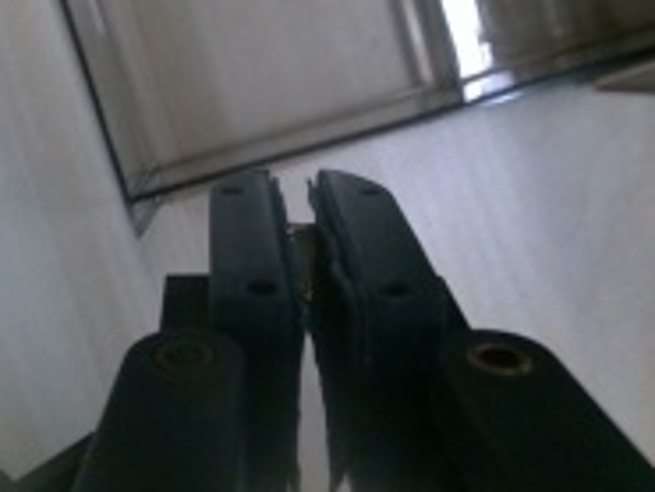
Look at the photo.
Tell me the distance between the camera and point [196, 366]. Answer: Somewhere near 70 millimeters.
Compare the depth of point [192, 44] and point [327, 472]. Which is farther? Answer: The farther one is point [327, 472].
Compute the depth of point [129, 19] in camera coordinates. Answer: About 154 millimeters.
What's the camera's distance to point [646, 224]? Answer: 180 millimeters.
Could you check if point [157, 217] is closer to the camera than 280 millimeters? Answer: yes
What's the camera depth reading for point [189, 8]? Answer: Roughly 155 millimeters.
Measure how far point [327, 472] and point [646, 224] are from each other. Answer: Looks like 91 millimeters.
How far from point [157, 217] is point [196, 366]? Answer: Roughly 100 millimeters in a straight line.
